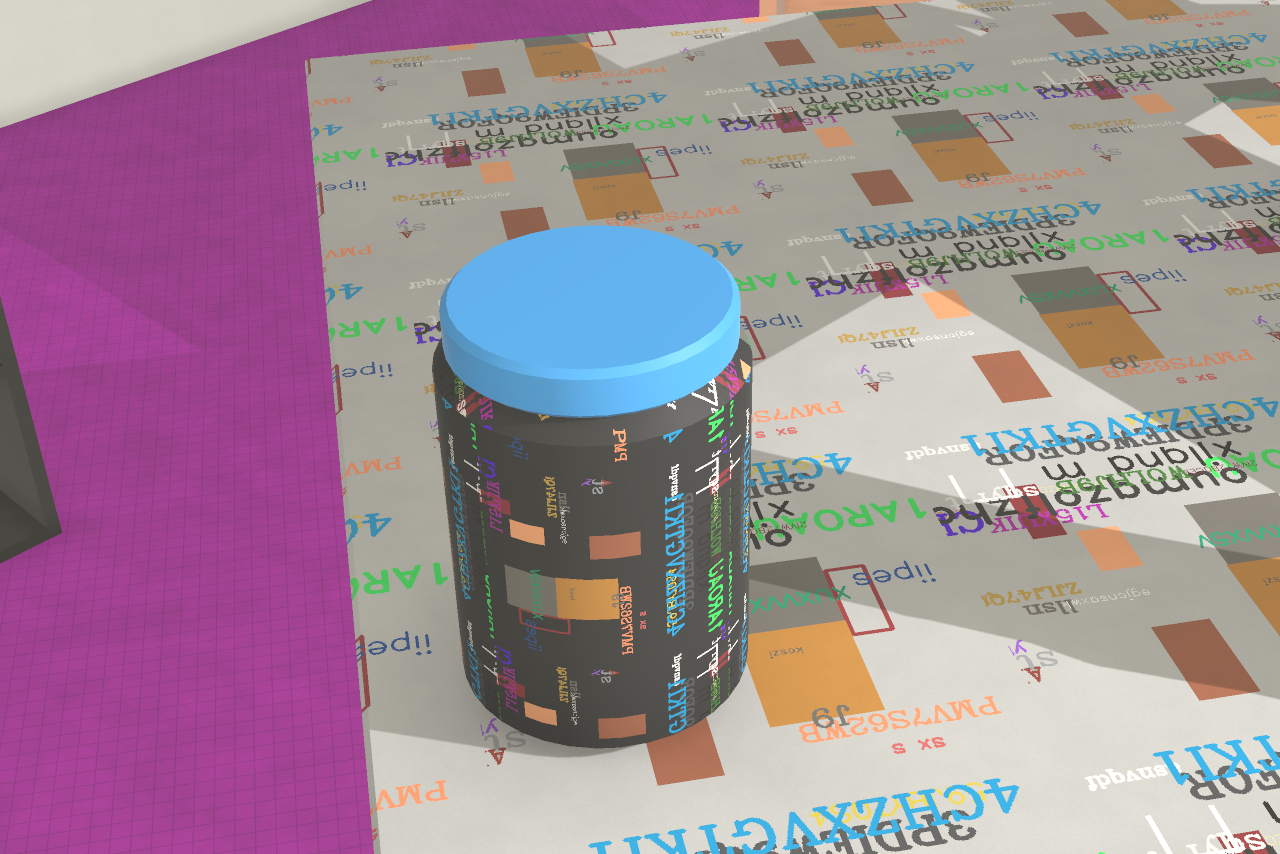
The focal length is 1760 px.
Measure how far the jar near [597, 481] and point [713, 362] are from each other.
About 44 mm apart.
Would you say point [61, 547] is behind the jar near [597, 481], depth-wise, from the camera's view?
yes
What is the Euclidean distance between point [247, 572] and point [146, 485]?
My estimate is 238 mm.
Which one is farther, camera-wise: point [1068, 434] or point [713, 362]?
Point [1068, 434] is deeper.
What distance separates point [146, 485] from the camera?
About 2195 mm.
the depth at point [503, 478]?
It's roughly 466 mm from the lens.
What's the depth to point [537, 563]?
About 477 mm from the camera.
